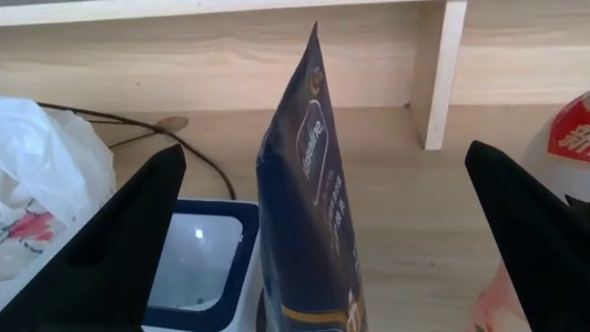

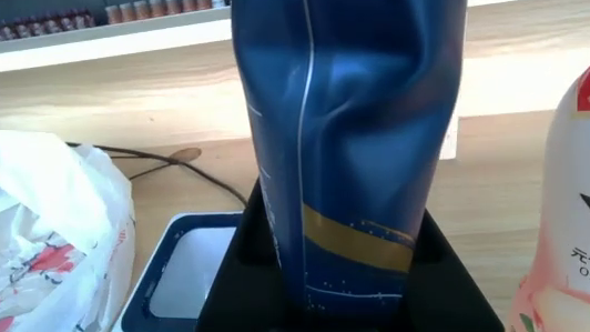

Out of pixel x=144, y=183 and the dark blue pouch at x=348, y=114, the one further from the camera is pixel x=144, y=183.
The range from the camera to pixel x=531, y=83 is 42cm.
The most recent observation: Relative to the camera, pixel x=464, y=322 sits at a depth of 7cm.
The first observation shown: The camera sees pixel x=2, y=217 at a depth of 38cm.
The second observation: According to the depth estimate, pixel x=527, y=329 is 18cm from the camera.
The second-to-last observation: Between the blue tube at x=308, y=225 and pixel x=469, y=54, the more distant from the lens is pixel x=469, y=54.
